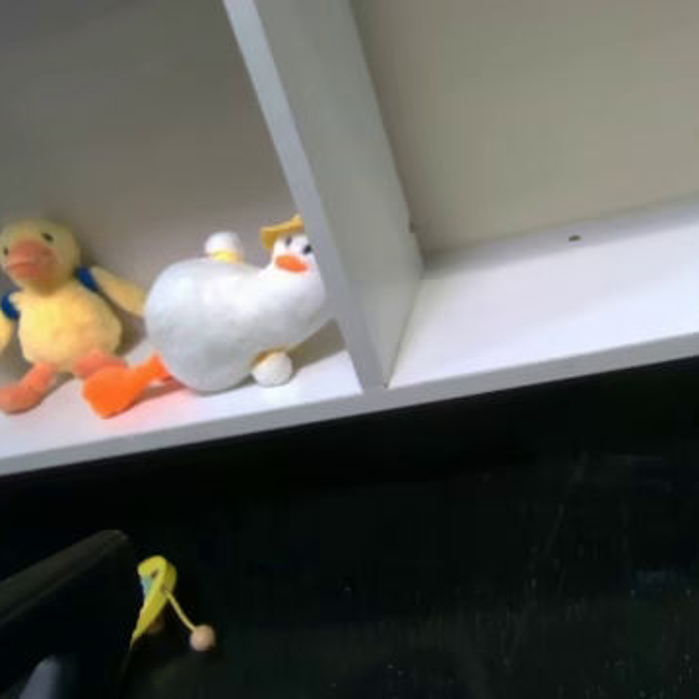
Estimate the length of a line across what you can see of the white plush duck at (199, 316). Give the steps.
True size ≈ 7.4 cm
Endpoints: (189, 260), (213, 390)
Apparent size = sqrt((213 - 189)^2 + (390 - 260)^2) = 132 px
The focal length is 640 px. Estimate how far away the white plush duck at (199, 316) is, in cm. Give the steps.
Depth = focal length * true size / apparent size = 640 * 7.4 / 132 = 35.9 cm
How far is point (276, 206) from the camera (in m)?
0.450
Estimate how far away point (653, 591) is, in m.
0.285
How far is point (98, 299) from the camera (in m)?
0.455
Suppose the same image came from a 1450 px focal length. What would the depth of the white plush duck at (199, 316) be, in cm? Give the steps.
Depth = focal length * true size / apparent size = 1450 * 7.4 / 132 = 81.3 cm
